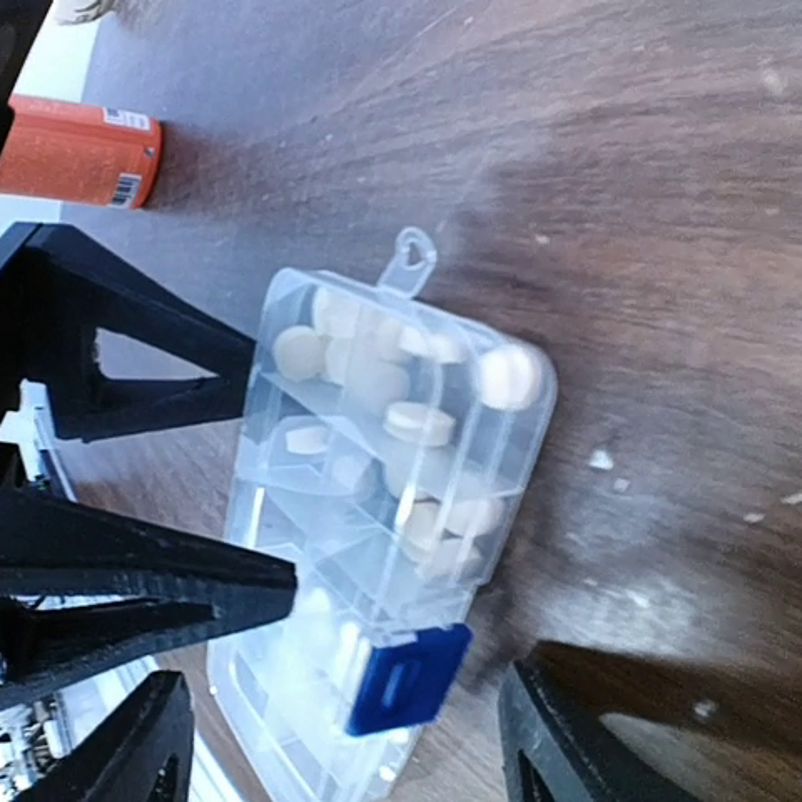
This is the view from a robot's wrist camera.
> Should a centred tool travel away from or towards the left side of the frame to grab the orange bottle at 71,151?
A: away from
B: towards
B
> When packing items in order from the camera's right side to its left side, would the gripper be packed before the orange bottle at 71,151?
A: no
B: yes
B
